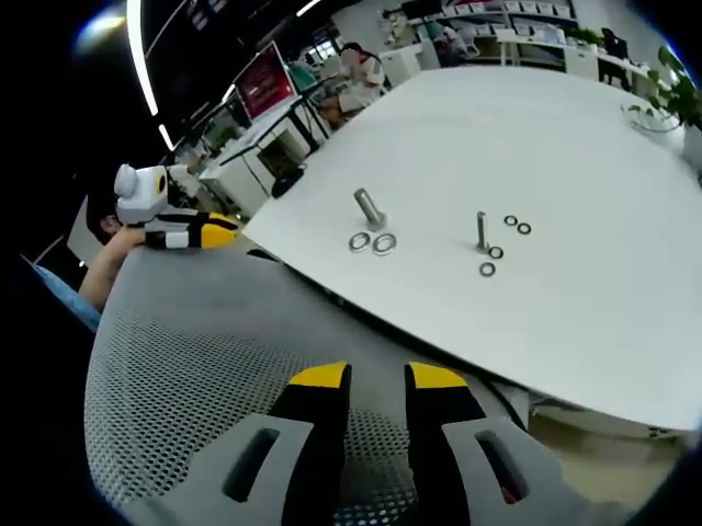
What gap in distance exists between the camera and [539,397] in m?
0.148

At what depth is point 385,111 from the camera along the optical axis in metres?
0.665

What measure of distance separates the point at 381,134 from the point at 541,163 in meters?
0.415

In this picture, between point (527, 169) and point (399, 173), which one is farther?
point (399, 173)

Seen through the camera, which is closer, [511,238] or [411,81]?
[511,238]

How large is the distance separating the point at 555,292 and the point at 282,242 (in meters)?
0.469

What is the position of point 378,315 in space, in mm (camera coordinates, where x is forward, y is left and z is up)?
(274, -14, -63)

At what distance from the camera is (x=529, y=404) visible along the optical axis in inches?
5.96

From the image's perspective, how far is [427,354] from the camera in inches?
9.37

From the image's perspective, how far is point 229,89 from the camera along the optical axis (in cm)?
315.0

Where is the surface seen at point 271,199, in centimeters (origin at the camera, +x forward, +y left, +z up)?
(61.8, 27.7, 18.1)

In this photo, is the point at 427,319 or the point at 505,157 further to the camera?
the point at 505,157

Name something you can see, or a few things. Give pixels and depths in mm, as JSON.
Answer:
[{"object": "thin stud", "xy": [480, 231], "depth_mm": 232}]

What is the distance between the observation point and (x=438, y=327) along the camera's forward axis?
0.234 meters

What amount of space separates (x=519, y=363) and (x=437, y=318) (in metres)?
0.104

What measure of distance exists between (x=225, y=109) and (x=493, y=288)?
16.623 feet

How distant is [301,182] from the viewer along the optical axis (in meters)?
0.588

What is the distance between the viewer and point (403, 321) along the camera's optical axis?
0.840 ft
